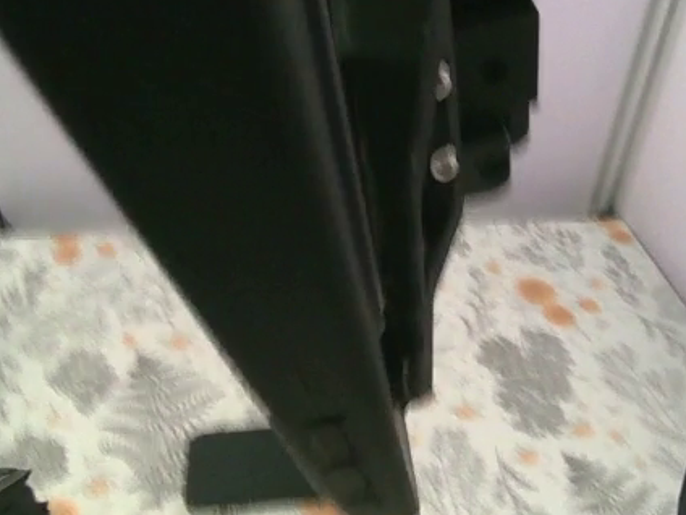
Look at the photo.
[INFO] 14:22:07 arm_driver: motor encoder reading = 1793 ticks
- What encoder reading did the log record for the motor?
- 1793 ticks
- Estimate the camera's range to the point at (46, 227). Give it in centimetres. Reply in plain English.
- About 82.1 centimetres from the camera.
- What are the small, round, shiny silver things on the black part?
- screw or bolt heads
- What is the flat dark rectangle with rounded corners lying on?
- a leaf-patterned surface
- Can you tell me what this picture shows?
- A large black mechanical part hangs in front of the camera, over a white surface printed with grey leaves and orange spots, with a dark flat rectangle lying on it and pale walls behind.
